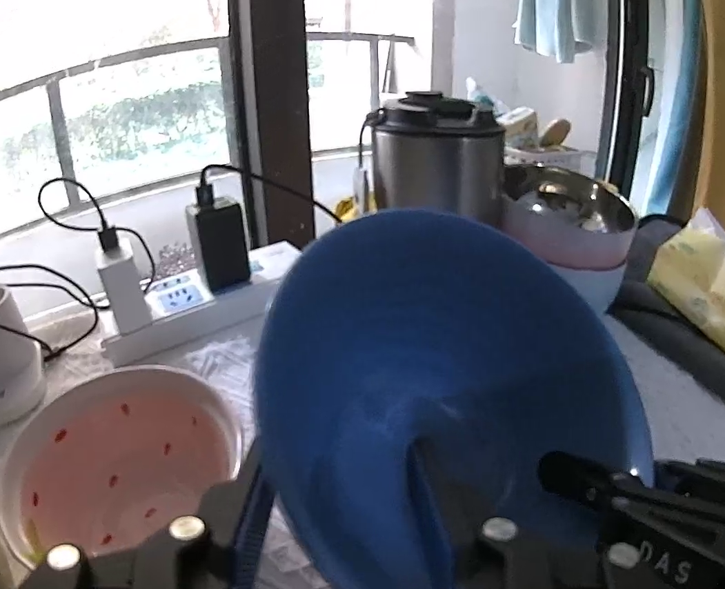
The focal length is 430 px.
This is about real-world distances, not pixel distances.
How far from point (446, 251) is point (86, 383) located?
189mm

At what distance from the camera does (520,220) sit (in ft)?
0.882

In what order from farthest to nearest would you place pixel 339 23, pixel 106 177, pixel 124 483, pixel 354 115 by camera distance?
pixel 354 115
pixel 339 23
pixel 106 177
pixel 124 483

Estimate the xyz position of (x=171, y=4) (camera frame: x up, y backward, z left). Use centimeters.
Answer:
(123.7, -131.9, 75.3)

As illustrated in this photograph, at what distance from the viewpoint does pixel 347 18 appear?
5.889ft

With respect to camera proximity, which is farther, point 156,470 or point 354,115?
point 354,115

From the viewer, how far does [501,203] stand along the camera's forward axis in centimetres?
27.1

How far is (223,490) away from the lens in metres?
0.086

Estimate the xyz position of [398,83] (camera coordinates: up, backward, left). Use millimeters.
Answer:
(1168, -2128, -207)

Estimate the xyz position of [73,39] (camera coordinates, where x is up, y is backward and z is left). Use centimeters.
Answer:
(108.3, -117.6, 112.4)

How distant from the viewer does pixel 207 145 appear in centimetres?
171.1

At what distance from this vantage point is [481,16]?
1898 mm

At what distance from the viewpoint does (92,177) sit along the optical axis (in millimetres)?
1512

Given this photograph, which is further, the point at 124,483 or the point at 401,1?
the point at 401,1

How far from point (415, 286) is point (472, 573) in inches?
4.95

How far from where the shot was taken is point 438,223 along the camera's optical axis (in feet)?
0.576

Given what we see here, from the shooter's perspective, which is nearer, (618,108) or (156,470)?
(156,470)

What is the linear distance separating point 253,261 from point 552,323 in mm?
263

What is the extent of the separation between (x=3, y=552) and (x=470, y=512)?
24.2 cm

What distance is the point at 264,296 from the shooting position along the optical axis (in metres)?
0.335

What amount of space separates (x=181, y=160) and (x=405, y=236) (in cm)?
181.3

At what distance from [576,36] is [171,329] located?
1.701 metres

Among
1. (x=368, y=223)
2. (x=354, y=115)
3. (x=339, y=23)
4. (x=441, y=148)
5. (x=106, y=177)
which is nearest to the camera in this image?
(x=368, y=223)
